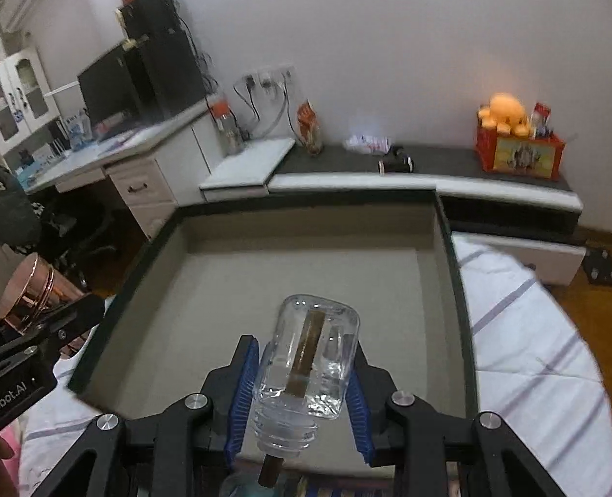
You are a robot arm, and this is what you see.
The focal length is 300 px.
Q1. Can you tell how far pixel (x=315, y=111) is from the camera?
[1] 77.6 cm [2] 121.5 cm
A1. [2] 121.5 cm

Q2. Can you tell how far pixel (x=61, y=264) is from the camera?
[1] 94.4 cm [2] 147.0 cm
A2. [2] 147.0 cm

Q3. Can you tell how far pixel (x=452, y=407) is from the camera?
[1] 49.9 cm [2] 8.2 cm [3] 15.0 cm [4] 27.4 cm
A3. [3] 15.0 cm

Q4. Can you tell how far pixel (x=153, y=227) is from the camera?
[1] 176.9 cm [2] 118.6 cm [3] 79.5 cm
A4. [2] 118.6 cm

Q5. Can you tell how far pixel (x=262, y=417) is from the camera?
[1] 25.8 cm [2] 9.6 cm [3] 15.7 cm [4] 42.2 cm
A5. [2] 9.6 cm

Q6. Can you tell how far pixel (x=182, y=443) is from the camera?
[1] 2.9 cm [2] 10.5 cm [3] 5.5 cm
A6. [3] 5.5 cm

